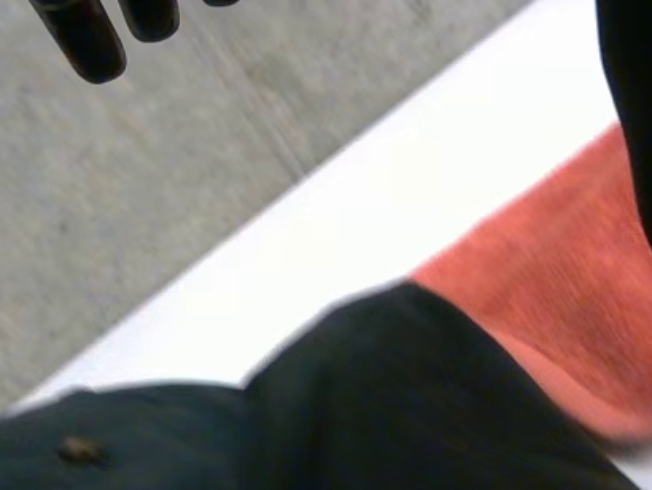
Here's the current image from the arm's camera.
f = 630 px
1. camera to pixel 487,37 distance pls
about 0.69 meters
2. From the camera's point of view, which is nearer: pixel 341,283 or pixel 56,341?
pixel 341,283
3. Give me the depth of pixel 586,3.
about 0.59 meters
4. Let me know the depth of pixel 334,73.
about 0.63 meters
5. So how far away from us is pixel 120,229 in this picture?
about 0.57 meters
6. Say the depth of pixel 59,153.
about 0.54 meters
